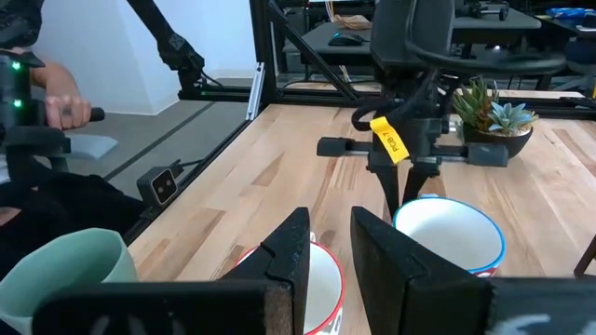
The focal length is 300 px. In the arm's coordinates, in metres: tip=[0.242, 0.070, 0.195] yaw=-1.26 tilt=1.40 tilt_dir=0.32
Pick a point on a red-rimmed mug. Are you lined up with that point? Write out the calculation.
Red-rimmed mug: at (320, 278)
Where the gripper would land if it went straight down: below the image
Error right in the image ~ -0.004 m
Error up in the image ~ 0.064 m
Image right, in the arm's axes = (cos(yaw), sin(yaw)) = (cos(-1.26), sin(-1.26)) = (0.306, -0.952)
Image up, in the arm's axes = (-sin(yaw), cos(yaw)) = (0.952, 0.306)
Move = error right * image right + error up * image up = -0.004 * (0.306, -0.952) + 0.064 * (0.952, 0.306) = (0.060, 0.023) m
Goal = tip + move = (0.242, 0.070) + (0.060, 0.023) = (0.302, 0.093) m
Distance to move = sqrt(0.060**2 + 0.023**2) = 0.064 m
Lined up (within 0.02 m)? 0.064 >= 0.02, so no
